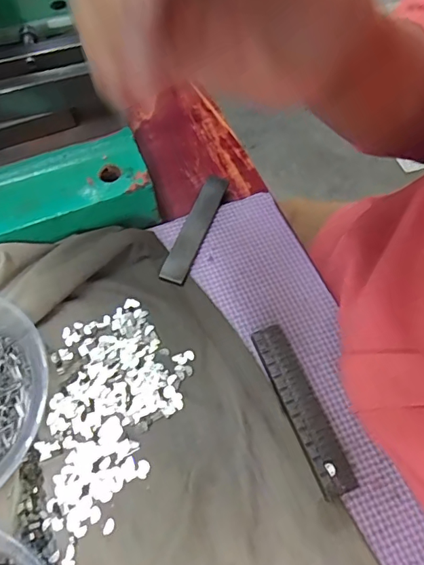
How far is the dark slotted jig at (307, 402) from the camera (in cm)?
26.9
